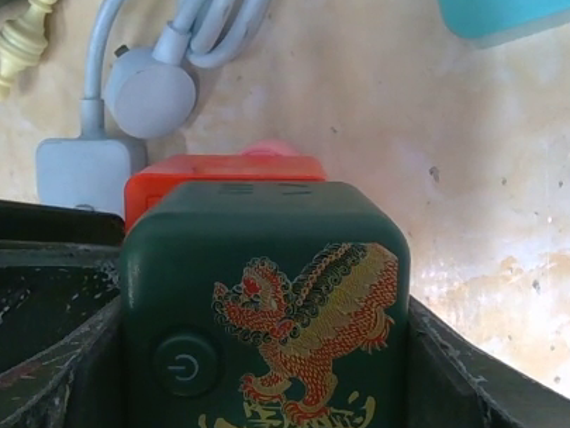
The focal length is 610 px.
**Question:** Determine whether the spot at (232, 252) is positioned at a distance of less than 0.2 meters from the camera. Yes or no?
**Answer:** Yes.

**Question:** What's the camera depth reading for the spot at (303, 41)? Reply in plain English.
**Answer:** That's 0.249 meters.

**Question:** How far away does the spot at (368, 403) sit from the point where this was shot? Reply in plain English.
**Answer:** Maybe 0.120 meters.

